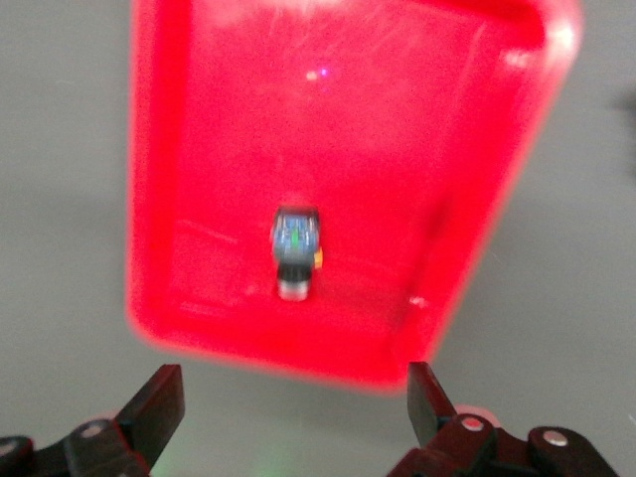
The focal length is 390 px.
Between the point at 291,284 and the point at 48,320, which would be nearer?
the point at 291,284

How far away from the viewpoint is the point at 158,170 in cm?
28.5

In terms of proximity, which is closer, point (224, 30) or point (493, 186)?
point (224, 30)

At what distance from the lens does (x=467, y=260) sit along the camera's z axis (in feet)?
0.975

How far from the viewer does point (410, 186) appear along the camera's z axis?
0.976ft

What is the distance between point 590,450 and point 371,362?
10.72 inches

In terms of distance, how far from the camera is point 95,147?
0.956 feet

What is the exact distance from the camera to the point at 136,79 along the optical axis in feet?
0.820

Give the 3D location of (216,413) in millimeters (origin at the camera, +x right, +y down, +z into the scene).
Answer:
(-112, 182, 408)

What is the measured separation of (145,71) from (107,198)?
4.47 inches

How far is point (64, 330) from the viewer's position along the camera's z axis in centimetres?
36.6

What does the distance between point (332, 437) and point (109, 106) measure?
38.1 centimetres

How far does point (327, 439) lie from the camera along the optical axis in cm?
42.1

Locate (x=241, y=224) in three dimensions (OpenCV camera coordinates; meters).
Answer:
(-0.065, -0.015, 0.315)

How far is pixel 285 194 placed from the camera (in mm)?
303

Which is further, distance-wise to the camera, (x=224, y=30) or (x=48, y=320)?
(x=48, y=320)

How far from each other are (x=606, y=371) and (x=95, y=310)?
1.609 ft
